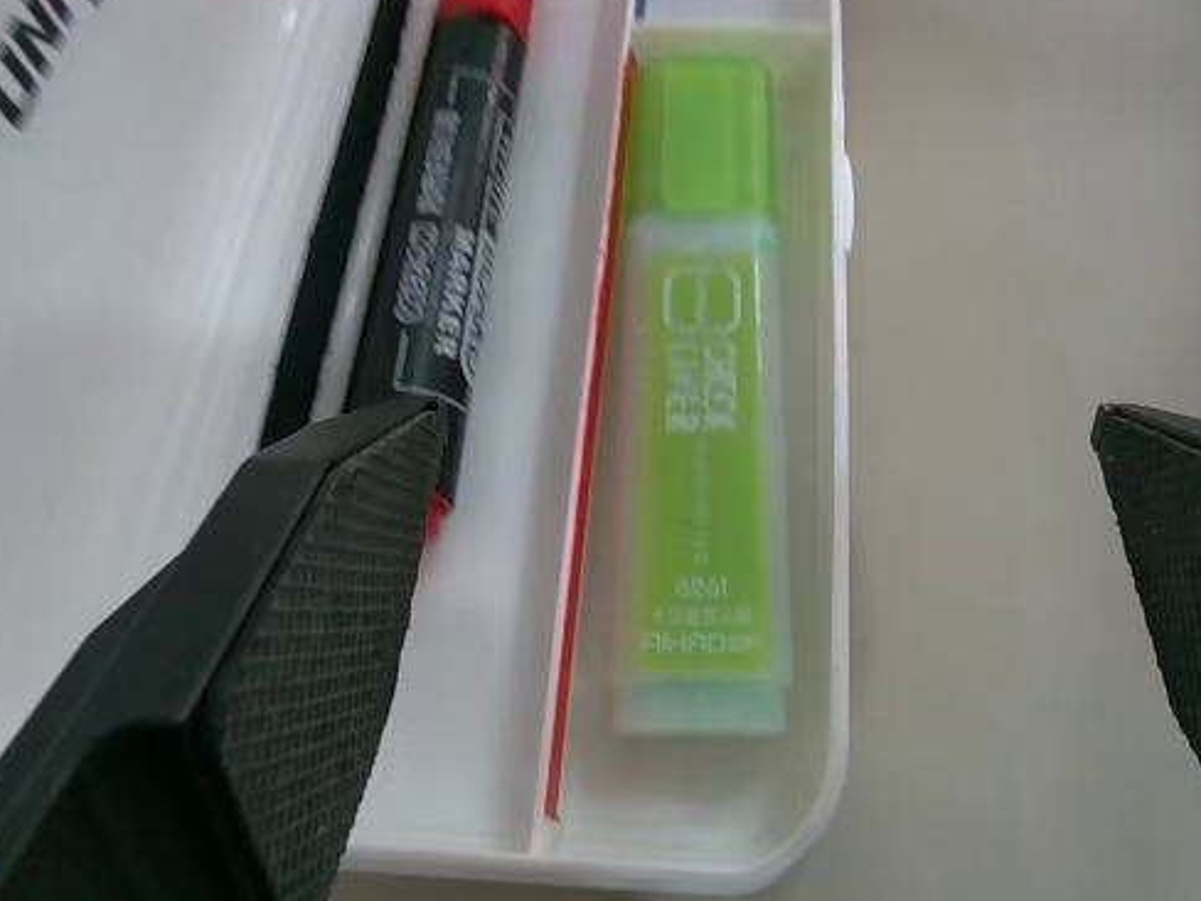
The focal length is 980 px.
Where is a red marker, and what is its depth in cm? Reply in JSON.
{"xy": [446, 210], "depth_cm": 15.5}
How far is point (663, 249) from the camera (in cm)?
15.9
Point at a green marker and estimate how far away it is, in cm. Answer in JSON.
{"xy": [705, 491], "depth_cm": 14.2}
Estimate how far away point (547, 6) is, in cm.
18.8
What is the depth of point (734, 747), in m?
0.13
